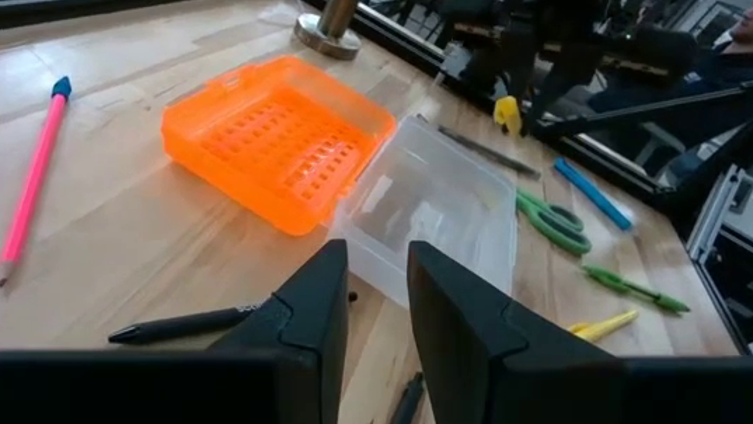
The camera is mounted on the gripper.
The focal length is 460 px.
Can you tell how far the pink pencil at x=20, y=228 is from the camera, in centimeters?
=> 23.0cm
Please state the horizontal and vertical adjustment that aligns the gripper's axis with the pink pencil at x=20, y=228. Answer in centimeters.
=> 17.6cm to the left / 4.4cm down
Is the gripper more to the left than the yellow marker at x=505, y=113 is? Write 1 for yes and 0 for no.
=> 1
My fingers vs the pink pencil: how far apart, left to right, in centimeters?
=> 17.6cm to the left
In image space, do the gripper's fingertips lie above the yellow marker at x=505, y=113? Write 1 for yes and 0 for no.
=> 0
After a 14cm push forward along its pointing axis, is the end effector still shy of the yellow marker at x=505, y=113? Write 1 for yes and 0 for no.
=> 1
